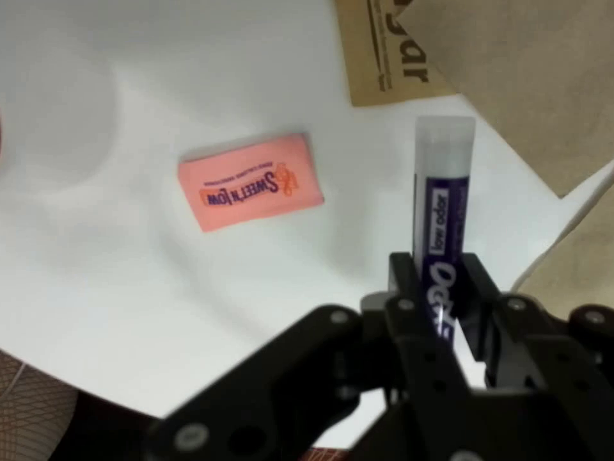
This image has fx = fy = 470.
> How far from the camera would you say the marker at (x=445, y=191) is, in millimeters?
147
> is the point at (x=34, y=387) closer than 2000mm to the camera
yes
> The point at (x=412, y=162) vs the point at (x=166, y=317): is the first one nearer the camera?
yes
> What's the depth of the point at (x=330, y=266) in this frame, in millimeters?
231
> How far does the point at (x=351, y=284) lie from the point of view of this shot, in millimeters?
234
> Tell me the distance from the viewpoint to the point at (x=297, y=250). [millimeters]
229
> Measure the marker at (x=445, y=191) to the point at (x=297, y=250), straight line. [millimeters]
98
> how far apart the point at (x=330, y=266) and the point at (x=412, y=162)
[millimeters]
65
